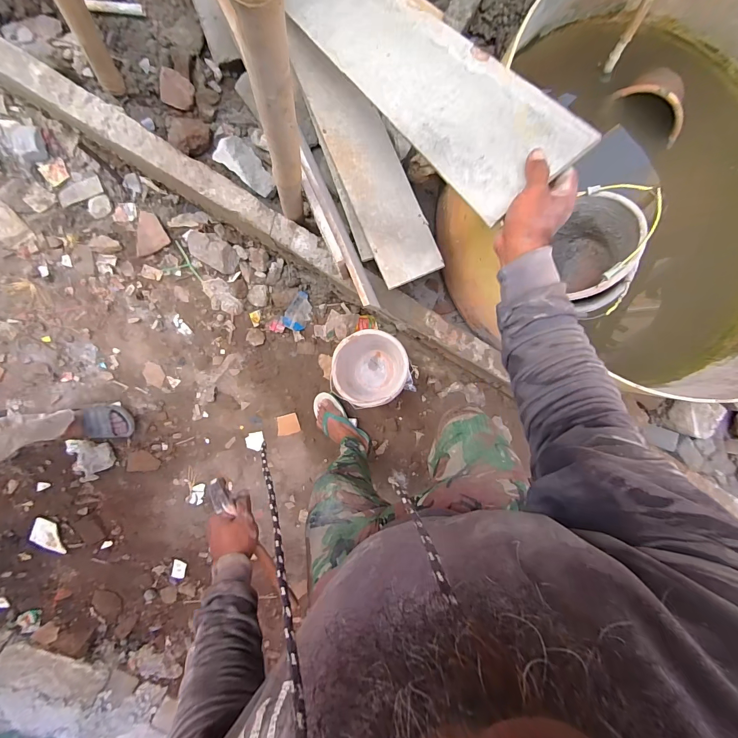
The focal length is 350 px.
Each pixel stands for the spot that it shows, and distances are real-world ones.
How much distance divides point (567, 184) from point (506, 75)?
0.715 feet

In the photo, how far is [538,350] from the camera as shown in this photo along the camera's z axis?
0.43 metres

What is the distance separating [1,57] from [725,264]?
2342 mm

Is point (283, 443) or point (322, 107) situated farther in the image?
point (283, 443)

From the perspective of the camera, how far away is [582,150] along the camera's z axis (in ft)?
1.46

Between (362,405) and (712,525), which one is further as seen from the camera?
(362,405)

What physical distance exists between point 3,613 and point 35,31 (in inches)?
73.92

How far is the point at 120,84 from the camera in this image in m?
1.06

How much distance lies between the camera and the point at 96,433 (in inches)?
46.14

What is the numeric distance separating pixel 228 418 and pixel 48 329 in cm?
69.2

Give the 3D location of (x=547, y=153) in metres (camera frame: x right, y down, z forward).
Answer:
(0.236, -0.286, 0.467)

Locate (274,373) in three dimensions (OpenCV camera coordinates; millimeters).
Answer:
(-358, 16, 1331)

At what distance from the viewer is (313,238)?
103.3 cm

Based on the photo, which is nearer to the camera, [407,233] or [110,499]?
[407,233]

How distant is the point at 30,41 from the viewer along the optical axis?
100.4 cm

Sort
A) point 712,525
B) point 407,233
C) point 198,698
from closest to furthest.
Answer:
point 712,525
point 198,698
point 407,233

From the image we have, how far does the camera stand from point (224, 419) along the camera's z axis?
1.33 m

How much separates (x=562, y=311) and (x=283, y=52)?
1.556 feet

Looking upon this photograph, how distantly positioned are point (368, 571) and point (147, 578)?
54.85 inches

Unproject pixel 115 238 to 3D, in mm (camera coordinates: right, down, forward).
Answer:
(-899, -463, 1250)

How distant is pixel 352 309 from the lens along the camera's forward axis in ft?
4.46

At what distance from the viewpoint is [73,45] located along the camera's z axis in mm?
1039

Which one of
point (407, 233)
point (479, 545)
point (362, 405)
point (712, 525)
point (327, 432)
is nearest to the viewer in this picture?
point (712, 525)
